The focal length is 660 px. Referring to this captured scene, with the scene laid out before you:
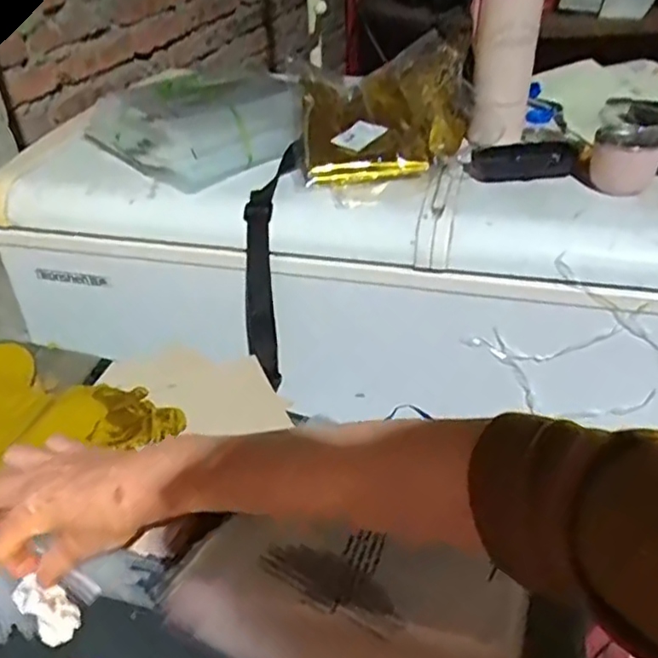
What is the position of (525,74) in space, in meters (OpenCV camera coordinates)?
(0.225, -0.292, 0.770)

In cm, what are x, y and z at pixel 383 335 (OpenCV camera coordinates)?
(6.0, 0.7, 73.5)

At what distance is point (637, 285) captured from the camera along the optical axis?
62.5 cm

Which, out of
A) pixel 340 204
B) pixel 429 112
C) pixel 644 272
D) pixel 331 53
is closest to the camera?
pixel 644 272

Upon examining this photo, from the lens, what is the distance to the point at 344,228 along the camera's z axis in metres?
0.683

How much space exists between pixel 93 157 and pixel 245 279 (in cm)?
26.3

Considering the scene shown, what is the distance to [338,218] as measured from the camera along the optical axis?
68.4 cm

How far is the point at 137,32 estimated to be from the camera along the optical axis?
140.4 cm

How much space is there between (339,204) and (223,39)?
1191 mm

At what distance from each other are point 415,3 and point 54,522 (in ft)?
7.472

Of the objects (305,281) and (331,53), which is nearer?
(305,281)

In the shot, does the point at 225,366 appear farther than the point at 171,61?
No

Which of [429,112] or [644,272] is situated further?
[429,112]

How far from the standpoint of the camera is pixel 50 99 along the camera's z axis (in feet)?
3.870

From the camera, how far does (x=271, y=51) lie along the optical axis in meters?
1.823

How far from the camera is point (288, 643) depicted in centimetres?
47.6

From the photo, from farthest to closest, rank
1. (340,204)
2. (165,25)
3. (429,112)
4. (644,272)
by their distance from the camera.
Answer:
1. (165,25)
2. (429,112)
3. (340,204)
4. (644,272)

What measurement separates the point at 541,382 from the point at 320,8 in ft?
2.687

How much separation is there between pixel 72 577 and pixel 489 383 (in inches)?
18.03

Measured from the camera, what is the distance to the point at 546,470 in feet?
1.119

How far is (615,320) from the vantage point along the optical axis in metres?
0.652

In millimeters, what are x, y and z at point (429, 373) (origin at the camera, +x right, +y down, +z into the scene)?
(113, 51, 750)

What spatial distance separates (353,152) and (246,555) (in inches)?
17.21
